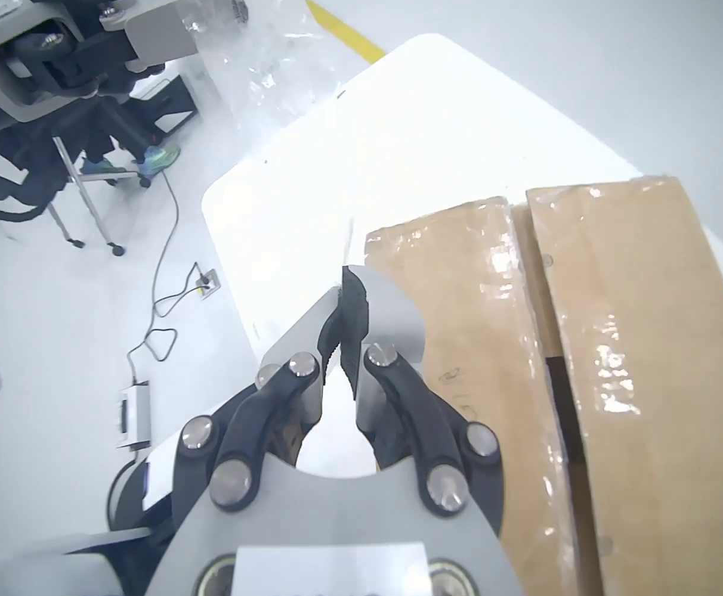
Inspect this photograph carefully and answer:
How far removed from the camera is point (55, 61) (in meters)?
0.10

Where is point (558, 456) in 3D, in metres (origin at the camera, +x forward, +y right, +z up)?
(0.170, 0.117, -0.095)

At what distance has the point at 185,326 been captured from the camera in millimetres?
1259

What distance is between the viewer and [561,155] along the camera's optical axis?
0.39m

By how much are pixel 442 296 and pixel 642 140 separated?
130.6cm

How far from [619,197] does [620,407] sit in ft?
0.47

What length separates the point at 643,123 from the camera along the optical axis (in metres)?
0.95

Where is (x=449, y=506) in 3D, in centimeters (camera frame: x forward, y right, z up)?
(5.6, 1.7, -4.1)

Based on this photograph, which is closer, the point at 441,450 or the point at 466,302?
the point at 441,450

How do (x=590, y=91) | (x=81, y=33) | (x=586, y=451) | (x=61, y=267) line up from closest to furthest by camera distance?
(x=81, y=33)
(x=586, y=451)
(x=590, y=91)
(x=61, y=267)

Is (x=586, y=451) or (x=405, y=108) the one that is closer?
(x=586, y=451)

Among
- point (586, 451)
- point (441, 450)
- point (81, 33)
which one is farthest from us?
point (586, 451)

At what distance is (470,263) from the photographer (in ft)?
0.70

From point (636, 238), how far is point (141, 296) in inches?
69.59

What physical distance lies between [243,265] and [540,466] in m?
0.48

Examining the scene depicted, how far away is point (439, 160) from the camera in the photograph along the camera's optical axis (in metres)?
0.45

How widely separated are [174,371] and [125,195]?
123.6 cm

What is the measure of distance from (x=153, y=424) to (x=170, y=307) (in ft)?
1.70

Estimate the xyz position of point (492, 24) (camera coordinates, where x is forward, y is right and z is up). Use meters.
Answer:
(1.254, 0.626, 1.299)

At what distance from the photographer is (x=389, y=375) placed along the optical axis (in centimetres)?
8.2

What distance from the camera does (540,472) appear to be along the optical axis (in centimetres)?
17.1

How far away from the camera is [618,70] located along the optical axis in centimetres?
102.8
